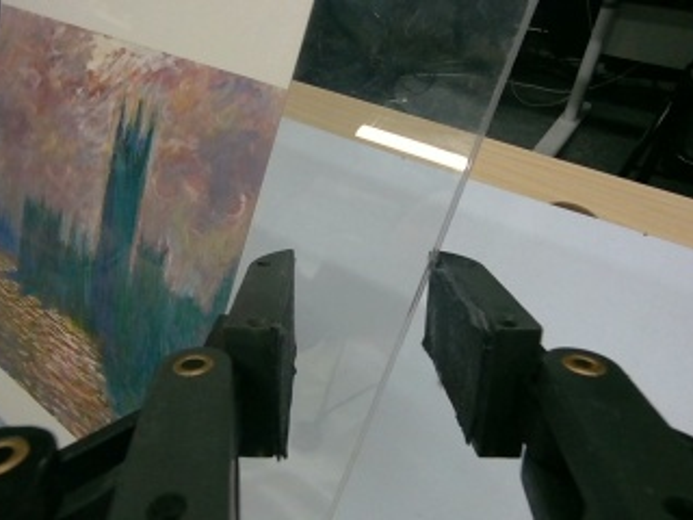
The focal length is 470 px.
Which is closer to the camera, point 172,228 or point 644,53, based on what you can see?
point 172,228

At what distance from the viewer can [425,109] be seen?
11.6 centimetres

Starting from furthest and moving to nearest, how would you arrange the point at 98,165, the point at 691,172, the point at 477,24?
the point at 691,172 > the point at 98,165 > the point at 477,24

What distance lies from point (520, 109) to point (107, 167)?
179.4cm

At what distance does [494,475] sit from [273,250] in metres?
0.193

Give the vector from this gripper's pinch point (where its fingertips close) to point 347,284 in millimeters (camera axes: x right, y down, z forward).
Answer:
(-3, 0, 7)

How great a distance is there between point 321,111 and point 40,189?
12.0cm

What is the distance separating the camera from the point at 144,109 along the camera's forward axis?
0.150 meters

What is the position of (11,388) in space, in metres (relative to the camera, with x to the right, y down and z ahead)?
(-0.142, 0.055, 0.192)

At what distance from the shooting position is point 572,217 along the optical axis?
1.226 ft

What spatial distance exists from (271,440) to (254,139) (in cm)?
8.9

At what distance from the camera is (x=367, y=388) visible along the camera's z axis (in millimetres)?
128

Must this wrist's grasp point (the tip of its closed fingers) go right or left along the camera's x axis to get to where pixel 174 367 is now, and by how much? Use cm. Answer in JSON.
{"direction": "left", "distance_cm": 2.8}

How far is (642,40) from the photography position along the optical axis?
1.417 m

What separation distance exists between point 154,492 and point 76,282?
0.149 meters

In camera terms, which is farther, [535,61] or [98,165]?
[535,61]

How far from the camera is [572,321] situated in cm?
31.0

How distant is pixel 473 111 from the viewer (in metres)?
0.111

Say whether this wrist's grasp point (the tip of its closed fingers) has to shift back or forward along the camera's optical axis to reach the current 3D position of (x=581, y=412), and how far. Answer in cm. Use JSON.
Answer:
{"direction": "back", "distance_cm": 5.3}

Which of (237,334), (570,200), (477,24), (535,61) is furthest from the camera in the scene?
(535,61)

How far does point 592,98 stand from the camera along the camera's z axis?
5.641 ft

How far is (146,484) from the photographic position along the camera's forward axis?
47mm

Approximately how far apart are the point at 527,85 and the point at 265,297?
1955 millimetres

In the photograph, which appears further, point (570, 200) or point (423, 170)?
point (570, 200)

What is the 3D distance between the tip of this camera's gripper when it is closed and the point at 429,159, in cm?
3.5

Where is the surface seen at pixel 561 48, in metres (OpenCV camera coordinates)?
(0.834, -0.820, 1.861)

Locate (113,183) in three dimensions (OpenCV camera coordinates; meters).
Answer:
(-0.080, -0.026, 0.157)
